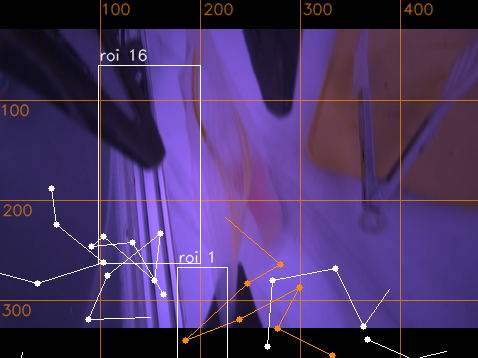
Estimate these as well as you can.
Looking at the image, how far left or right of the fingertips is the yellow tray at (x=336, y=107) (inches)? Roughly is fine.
6 inches to the right.

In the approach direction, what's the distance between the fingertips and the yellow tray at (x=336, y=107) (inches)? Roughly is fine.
8 inches.

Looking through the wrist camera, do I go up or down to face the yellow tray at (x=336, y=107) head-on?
Up.

